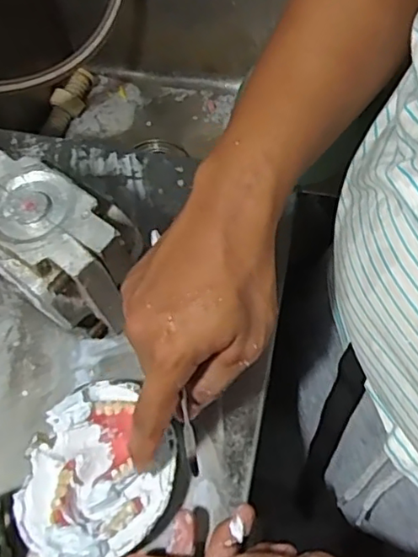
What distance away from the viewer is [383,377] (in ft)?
1.08

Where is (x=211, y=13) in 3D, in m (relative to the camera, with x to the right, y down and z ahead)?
(0.002, -0.419, 0.845)

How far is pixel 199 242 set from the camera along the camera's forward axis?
33.4cm

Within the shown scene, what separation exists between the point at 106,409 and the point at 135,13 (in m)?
0.71

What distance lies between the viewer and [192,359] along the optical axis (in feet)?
1.07

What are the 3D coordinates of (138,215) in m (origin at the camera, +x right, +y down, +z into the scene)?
(-0.062, -0.060, 0.512)

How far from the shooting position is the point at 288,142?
34.2cm

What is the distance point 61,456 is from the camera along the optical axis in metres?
0.41

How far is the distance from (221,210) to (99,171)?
0.779ft

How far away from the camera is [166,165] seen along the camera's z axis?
0.53m

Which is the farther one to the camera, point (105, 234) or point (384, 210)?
point (105, 234)

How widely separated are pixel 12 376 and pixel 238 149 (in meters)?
0.25

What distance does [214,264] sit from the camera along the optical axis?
1.077 ft

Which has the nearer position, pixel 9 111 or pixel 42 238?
pixel 42 238

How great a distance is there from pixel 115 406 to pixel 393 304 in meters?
0.21

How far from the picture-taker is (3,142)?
552 millimetres

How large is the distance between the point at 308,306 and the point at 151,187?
7.02 inches

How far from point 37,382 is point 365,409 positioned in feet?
0.79

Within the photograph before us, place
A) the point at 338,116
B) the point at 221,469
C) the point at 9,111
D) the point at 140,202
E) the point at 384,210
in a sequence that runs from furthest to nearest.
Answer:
the point at 9,111 → the point at 140,202 → the point at 221,469 → the point at 338,116 → the point at 384,210

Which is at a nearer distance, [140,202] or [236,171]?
[236,171]

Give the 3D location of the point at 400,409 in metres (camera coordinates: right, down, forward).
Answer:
(0.106, 0.069, 0.322)

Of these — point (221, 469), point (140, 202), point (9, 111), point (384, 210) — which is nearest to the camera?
point (384, 210)

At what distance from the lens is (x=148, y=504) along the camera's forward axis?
385 millimetres
